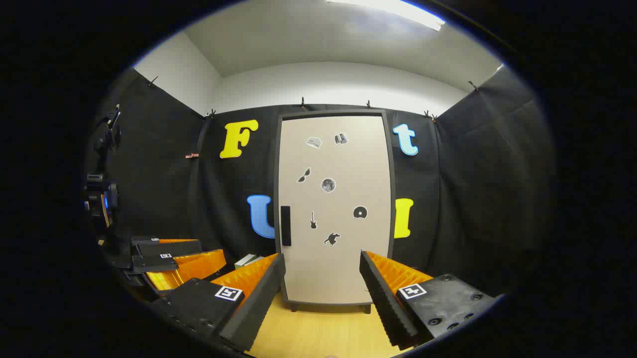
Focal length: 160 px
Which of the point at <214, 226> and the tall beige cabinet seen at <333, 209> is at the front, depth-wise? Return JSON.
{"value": "tall beige cabinet seen at <333, 209>"}

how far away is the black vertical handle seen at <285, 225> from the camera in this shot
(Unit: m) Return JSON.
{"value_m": 0.471}

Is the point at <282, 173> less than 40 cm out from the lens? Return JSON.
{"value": false}

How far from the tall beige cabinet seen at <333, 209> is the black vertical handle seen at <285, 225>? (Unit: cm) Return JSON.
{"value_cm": 16.3}

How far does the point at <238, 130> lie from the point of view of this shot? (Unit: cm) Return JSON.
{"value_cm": 100.1}

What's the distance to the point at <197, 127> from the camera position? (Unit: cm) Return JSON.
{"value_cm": 95.2}

